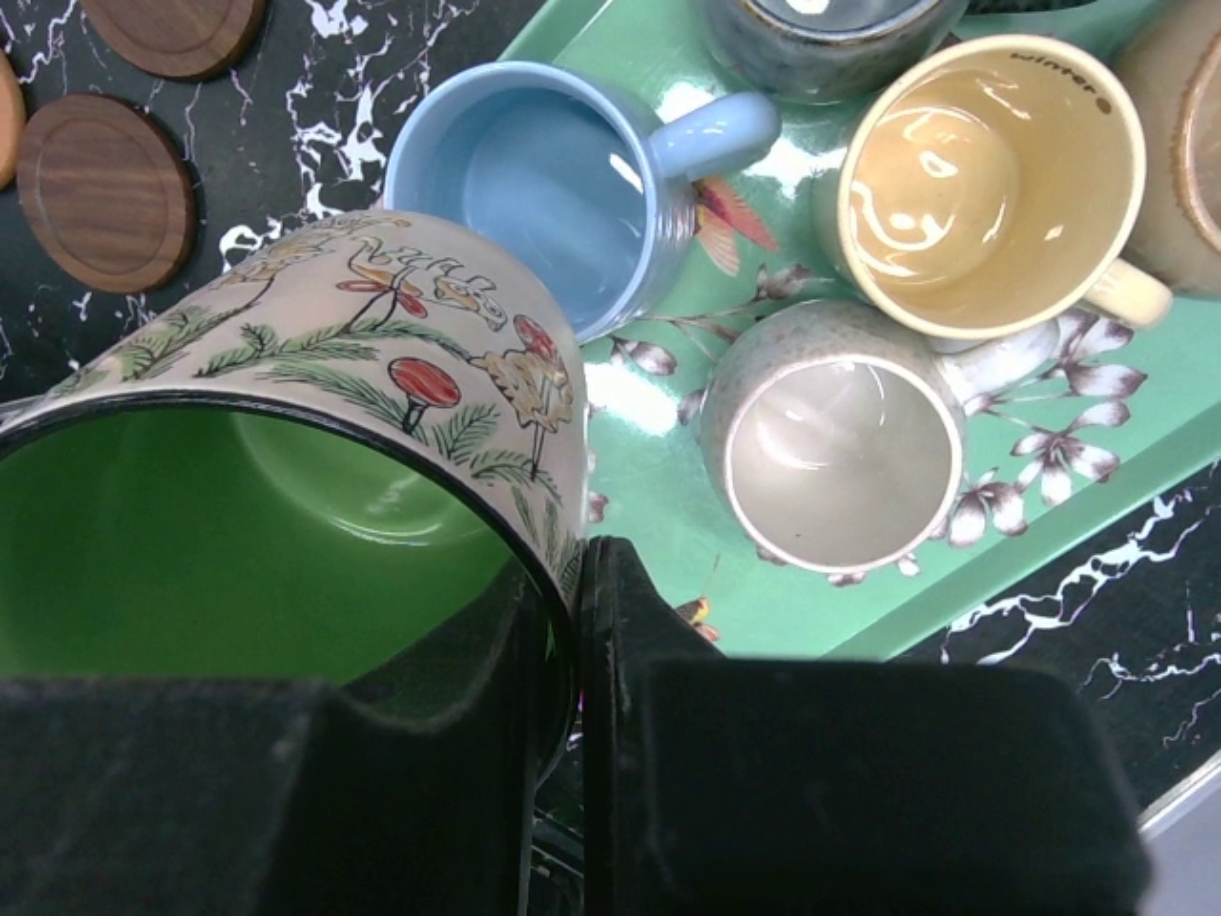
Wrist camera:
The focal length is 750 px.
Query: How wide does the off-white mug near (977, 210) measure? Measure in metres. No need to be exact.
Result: about 0.10 metres
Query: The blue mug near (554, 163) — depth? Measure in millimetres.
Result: about 312 millimetres
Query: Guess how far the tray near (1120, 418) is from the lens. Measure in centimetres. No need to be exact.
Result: about 31 centimetres
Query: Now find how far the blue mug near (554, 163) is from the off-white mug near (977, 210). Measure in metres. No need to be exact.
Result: about 0.17 metres
